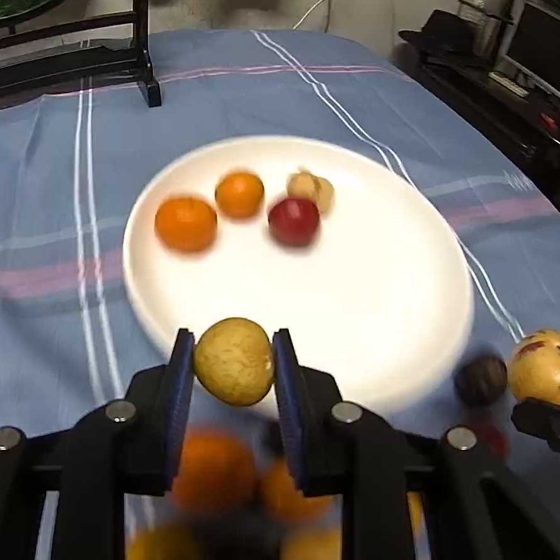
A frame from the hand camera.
Query: From the viewpoint of someone looking back toward the camera, is the monitor on their left or right?
Result: left
Query: If every pixel's x is replaced by the image width minus x, which side of the monitor does the small yellow-green fruit located at (233, 356) land on, right or left?
Result: right
Query: Cropping slivers off the image's upper edge, which object is lost sooner, the red fruit located at (292, 218) or the monitor?
Result: the monitor
Query: Subtracting the camera distance of the monitor from that of the small yellow-green fruit located at (233, 356), is the result negative or positive?
Result: negative
Query: Should a rope on the white plate located at (375, 302) be pulled rightwards to centre it in the frame?
Result: no
Query: If this photo were flipped upside down, would the monitor appear below the small yellow-green fruit located at (233, 356)?
Result: yes
